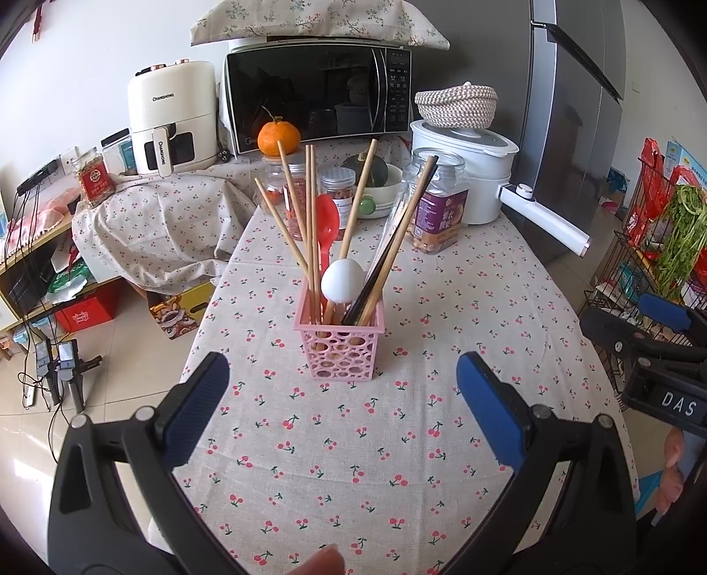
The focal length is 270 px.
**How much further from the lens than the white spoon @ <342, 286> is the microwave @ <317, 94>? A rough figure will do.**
30 centimetres.

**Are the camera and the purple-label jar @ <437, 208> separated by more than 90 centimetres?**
No.

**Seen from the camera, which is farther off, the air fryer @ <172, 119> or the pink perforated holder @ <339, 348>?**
The air fryer.

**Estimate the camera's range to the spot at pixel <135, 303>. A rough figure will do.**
78 centimetres.

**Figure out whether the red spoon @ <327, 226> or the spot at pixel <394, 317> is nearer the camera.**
The red spoon @ <327, 226>.

